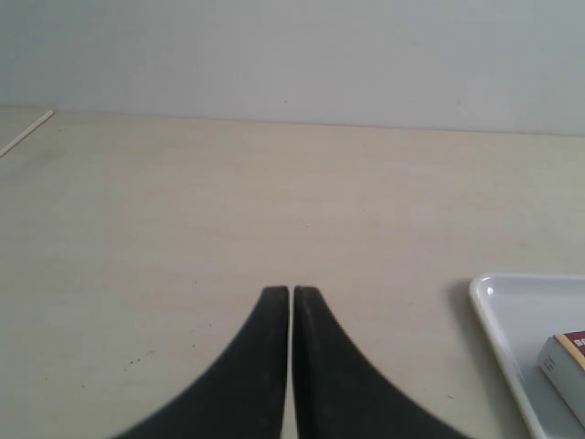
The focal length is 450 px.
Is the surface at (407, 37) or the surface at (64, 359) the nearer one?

The surface at (64, 359)

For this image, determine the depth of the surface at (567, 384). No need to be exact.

0.29 m

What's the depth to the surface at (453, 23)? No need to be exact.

0.58 m

